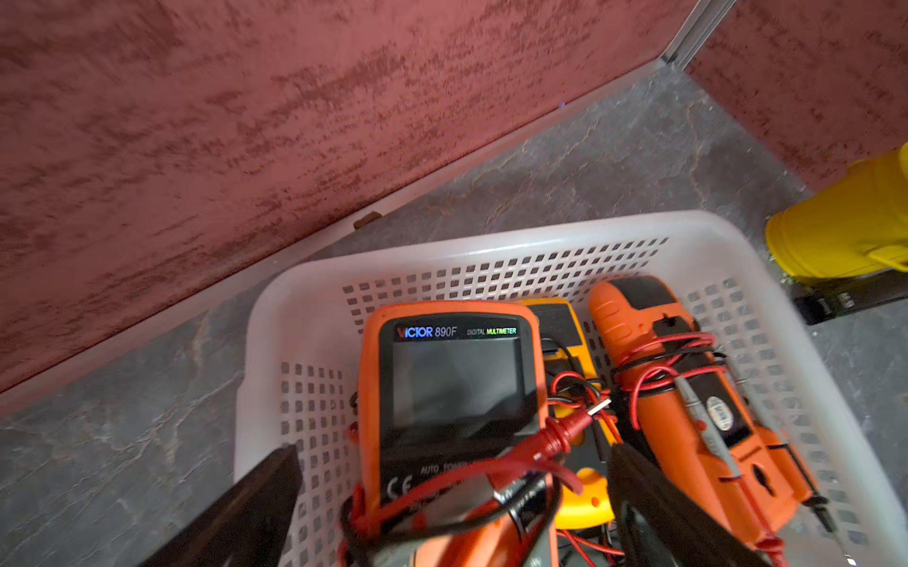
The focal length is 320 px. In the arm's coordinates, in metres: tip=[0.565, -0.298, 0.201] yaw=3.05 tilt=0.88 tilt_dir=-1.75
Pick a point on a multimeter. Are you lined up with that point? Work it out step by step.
Multimeter: pixel (452, 374)
Spot straight below the gripper: (442, 453)
Gap right in the picture ≈ 0.005 m
Gap up in the picture ≈ 0.028 m
Picture right, in the arm's axes = (cos(yaw), sin(yaw)) = (cos(3.05), sin(3.05)) = (-0.996, 0.091)
Picture up, in the arm's axes = (-sin(yaw), cos(yaw)) = (-0.091, -0.996)
Move = gap right × picture right + gap up × picture up = 0.005 × (-0.996, 0.091) + 0.028 × (-0.091, -0.996) = (-0.008, -0.027) m
New position = tip + move = (0.565, -0.298) + (-0.008, -0.027) = (0.557, -0.325) m
Distance to move = √((-0.008)² + (-0.027)²) = 0.028 m
Lined up (within 0.02 m)? 0.028 ≥ 0.02, so no
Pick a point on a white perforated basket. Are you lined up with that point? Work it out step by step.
White perforated basket: pixel (313, 308)
Spot straight below the gripper: (442, 453)
Gap right in the picture ≈ -0.077 m
Gap up in the picture ≈ 0.074 m
Picture right, in the arm's axes = (cos(yaw), sin(yaw)) = (cos(3.05), sin(3.05)) = (-0.996, 0.091)
Picture up, in the arm's axes = (-sin(yaw), cos(yaw)) = (-0.091, -0.996)
Move = gap right × picture right + gap up × picture up = -0.077 × (-0.996, 0.091) + 0.074 × (-0.091, -0.996) = (0.070, -0.081) m
New position = tip + move = (0.565, -0.298) + (0.070, -0.081) = (0.635, -0.379) m
Distance to move = √(0.070² + (-0.081)²) = 0.107 m
Lined up (within 0.02 m)? 0.107 ≥ 0.02, so no
